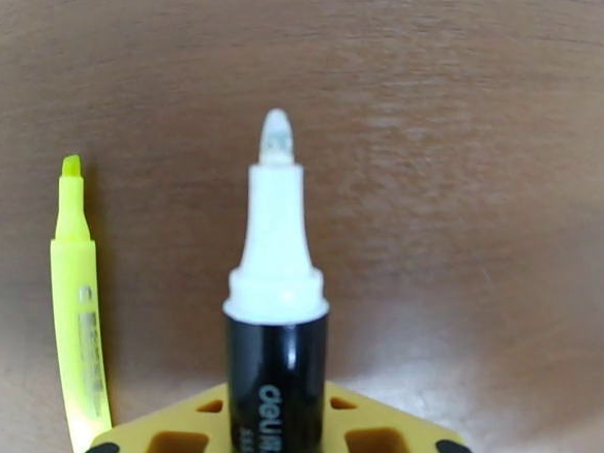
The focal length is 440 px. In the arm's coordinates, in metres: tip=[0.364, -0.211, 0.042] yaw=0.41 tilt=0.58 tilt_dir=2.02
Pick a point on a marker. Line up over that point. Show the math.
Marker: pixel (274, 307)
Where the gripper would land: (292, 392)
Error right in the picture ≈ -0.002 m
Error up in the picture ≈ 0.027 m
Picture right, in the arm's axes = (cos(yaw), sin(yaw)) = (cos(0.41), sin(0.41)) = (0.917, 0.399)
Picture up, in the arm's axes = (-sin(yaw), cos(yaw)) = (-0.399, 0.917)
Move = error right × picture right + error up × picture up = -0.002 × (0.917, 0.399) + 0.027 × (-0.399, 0.917) = (-0.013, 0.024) m
Target = tip + move = (0.364, -0.211) + (-0.013, 0.024) = (0.351, -0.187) m
Distance to move = √((-0.013)² + 0.024²) = 0.027 m
Lined up already (within 0.02 m)? 0.027 ≥ 0.02, so no
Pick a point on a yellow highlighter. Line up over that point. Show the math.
Yellow highlighter: pixel (76, 315)
Where the gripper would land: (292, 392)
Error right in the picture ≈ -0.063 m
Error up in the picture ≈ 0.011 m
Picture right, in the arm's axes = (cos(yaw), sin(yaw)) = (cos(0.41), sin(0.41)) = (0.917, 0.399)
Picture up, in the arm's axes = (-sin(yaw), cos(yaw)) = (-0.399, 0.917)
Move = error right × picture right + error up × picture up = -0.063 × (0.917, 0.399) + 0.011 × (-0.399, 0.917) = (-0.062, -0.015) m
Target = tip + move = (0.364, -0.211) + (-0.062, -0.015) = (0.302, -0.226) m
Distance to move = √((-0.062)² + (-0.015)²) = 0.064 m
Lined up already (within 0.02 m)? 0.064 ≥ 0.02, so no
